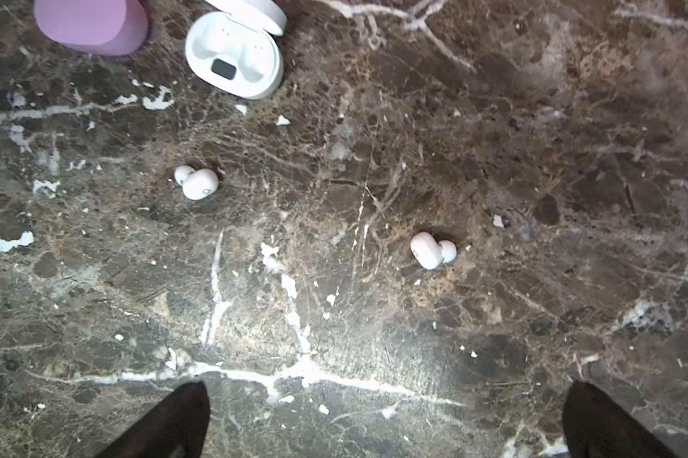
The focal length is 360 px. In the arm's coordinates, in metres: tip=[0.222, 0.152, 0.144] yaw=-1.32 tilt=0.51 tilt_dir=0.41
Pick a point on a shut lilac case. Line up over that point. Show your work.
Shut lilac case: at (90, 14)
Spot straight below the gripper: (399, 290)
Error right in the picture ≈ -0.182 m
Error up in the picture ≈ 0.159 m
Picture right, in the arm's axes = (cos(yaw), sin(yaw)) = (cos(-1.32), sin(-1.32)) = (0.248, -0.969)
Picture up, in the arm's axes = (-sin(yaw), cos(yaw)) = (0.969, 0.248)
Move = error right × picture right + error up × picture up = -0.182 × (0.248, -0.969) + 0.159 × (0.969, 0.248) = (0.109, 0.216) m
Target = tip + move = (0.222, 0.152) + (0.109, 0.216) = (0.331, 0.368) m
Distance to move = √(0.109² + 0.216²) = 0.242 m
Lined up before moving (within 0.02 m)? 0.242 ≥ 0.02, so no
